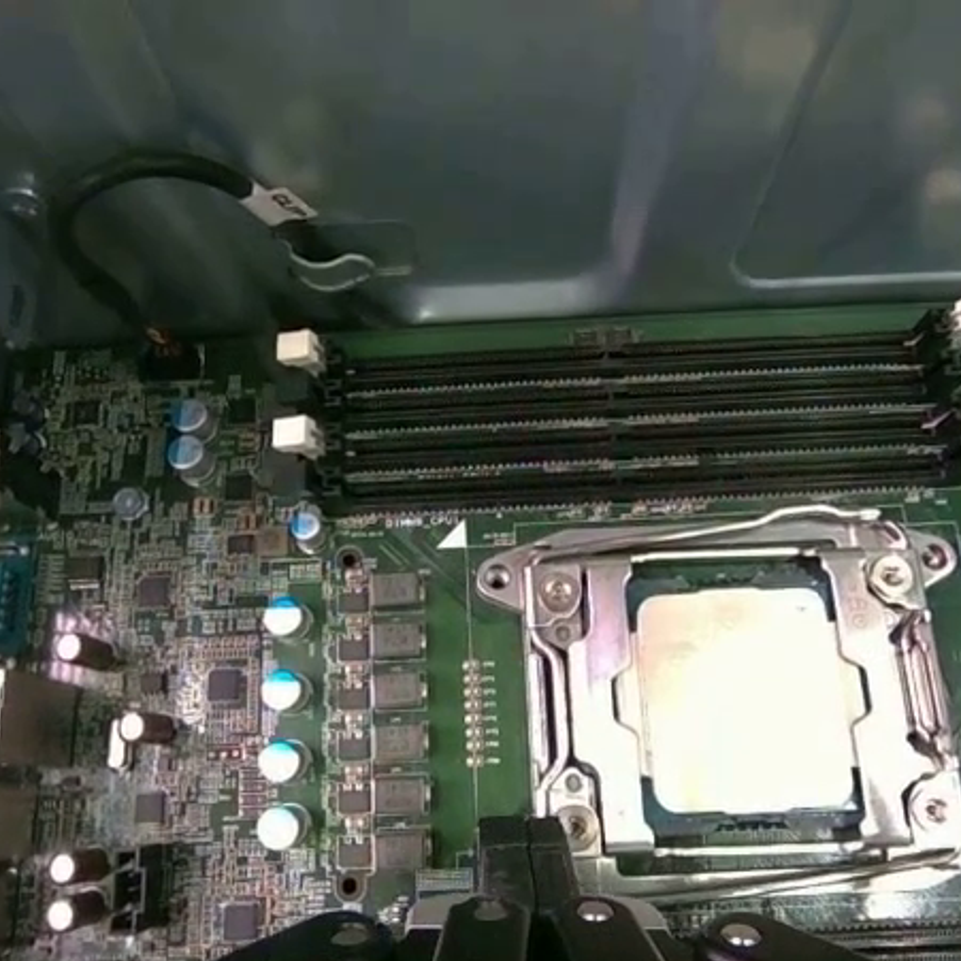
Input: How far should the jaws open to grab the cpu at pixel (744,699), in millimeters? A rough figure will do. Digits only.
Output: 45
Input: I'd like to know the distance between the metal-framed socket at pixel (567,642) and the cpu at pixel (744,699). Measure in millimeters. A rough figure will do. Digits only.
Output: 36
